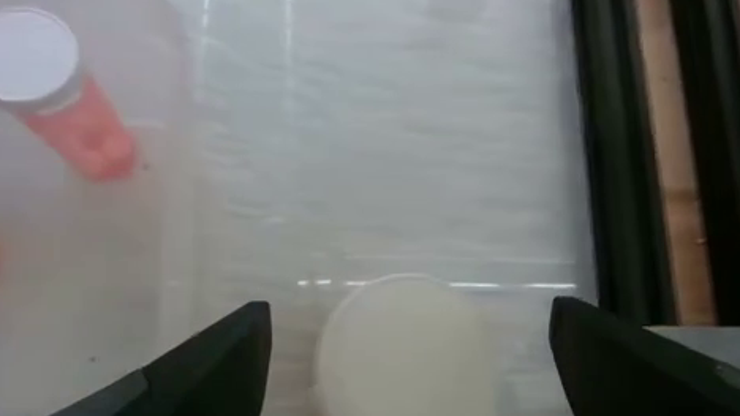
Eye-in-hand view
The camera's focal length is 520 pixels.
[request] Find the left/right offset of the pink bottle at pixel (22,68) relative to the tips of the gripper. Use centimetres. Round it.
[reply] left: 10 cm
[request] How much reach is still needed along the approach axis to get level with the pink bottle at pixel (22,68) in centimetres? Round it.
[reply] roughly 4 cm
[request] In the picture from the camera on the wrist, what's the up/down difference between the pink bottle at pixel (22,68) and the gripper's direction line in centimetres? Round it.
[reply] up: 5 cm
